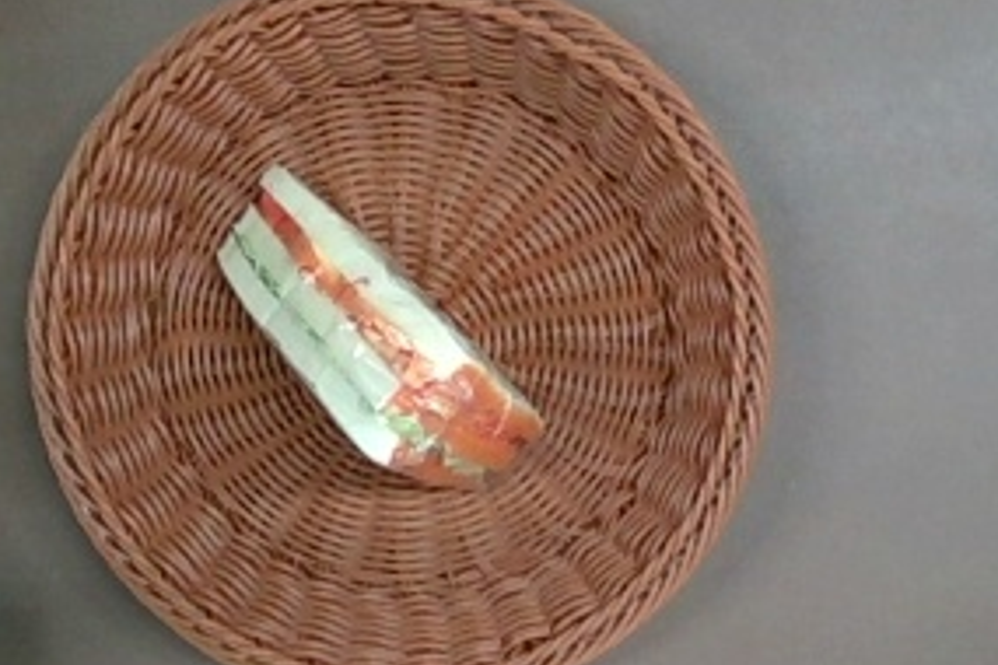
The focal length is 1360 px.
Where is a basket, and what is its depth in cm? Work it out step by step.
Position in the image: (134, 446)
Endpoints: (29, 337), (772, 337)
Span in the image = 772 − 29 = 743 px
True span ≈ 29.3 cm
Distance from the camera = focal length × true span ÷ span in the image = 1360 × 29.3 ÷ 743 = 53.6 cm
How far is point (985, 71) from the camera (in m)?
0.586
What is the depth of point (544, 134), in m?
0.570
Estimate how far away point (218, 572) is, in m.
0.573
